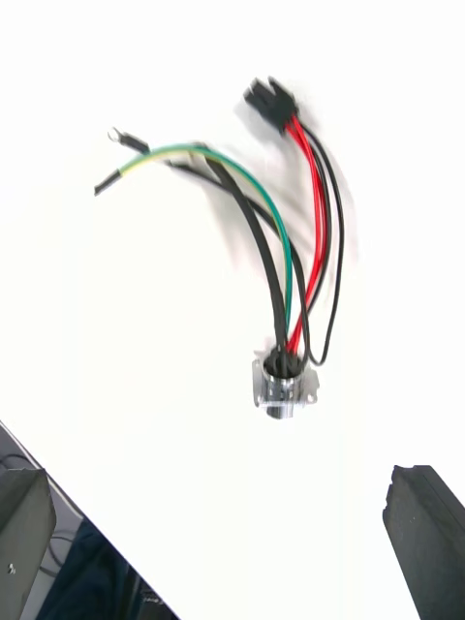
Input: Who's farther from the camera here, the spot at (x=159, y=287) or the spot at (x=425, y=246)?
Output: the spot at (x=159, y=287)
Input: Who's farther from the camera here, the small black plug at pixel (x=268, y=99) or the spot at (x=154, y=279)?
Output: the spot at (x=154, y=279)
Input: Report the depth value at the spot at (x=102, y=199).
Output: 21.3 centimetres
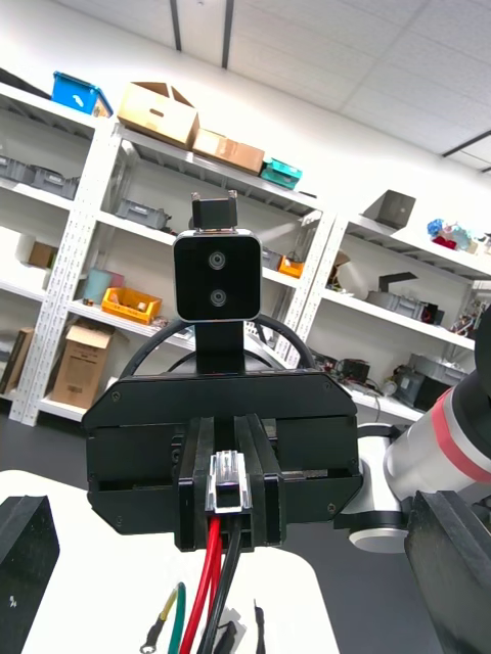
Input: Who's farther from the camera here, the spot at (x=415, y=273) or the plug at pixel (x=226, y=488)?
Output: the spot at (x=415, y=273)
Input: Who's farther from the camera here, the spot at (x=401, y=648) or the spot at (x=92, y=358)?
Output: the spot at (x=92, y=358)
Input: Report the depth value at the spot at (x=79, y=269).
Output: 229.9 centimetres
